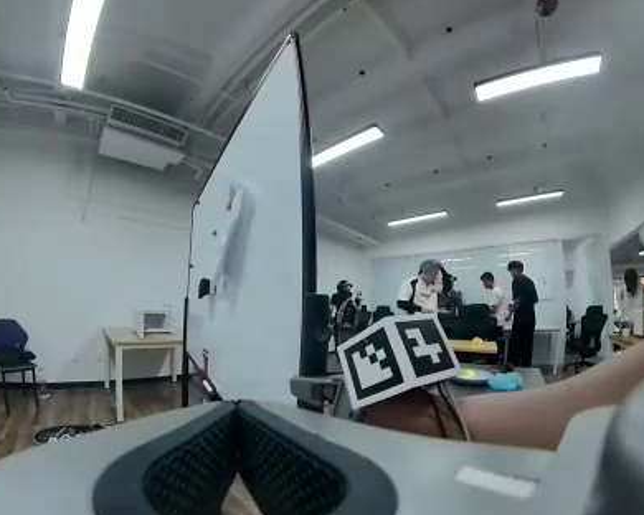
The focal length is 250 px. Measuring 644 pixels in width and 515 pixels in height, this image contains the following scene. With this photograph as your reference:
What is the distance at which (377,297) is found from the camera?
656.7 centimetres

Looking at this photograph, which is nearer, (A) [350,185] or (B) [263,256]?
(B) [263,256]

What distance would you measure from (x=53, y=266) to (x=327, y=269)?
499.8cm

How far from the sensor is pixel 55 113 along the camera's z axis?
1555mm

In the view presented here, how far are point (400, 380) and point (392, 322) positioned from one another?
54 millimetres

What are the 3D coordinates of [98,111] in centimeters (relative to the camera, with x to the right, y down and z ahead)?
(-225.9, -172.5, 180.5)

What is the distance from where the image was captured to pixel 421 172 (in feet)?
16.813

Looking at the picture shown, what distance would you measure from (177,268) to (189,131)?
1812 mm

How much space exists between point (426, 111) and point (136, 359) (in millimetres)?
5133

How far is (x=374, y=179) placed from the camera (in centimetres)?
535.2

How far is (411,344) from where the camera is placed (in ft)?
0.743

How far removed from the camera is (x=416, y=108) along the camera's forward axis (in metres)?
3.336

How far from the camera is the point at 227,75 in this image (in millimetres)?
2236

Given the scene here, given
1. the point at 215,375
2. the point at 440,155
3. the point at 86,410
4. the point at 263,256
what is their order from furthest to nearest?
the point at 440,155 → the point at 86,410 → the point at 215,375 → the point at 263,256

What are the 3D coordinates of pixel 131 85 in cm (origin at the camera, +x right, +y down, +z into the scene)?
(-193.8, -205.2, 196.9)

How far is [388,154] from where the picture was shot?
448.7cm

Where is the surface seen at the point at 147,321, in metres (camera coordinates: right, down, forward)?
(-1.679, 0.623, 1.983)

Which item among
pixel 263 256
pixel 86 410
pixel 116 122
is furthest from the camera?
pixel 116 122

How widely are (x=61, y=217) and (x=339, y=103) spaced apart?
12.310 feet

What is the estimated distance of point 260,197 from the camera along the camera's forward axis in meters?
0.540

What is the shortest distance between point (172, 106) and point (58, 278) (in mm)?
2510

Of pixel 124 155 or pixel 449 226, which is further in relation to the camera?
pixel 449 226
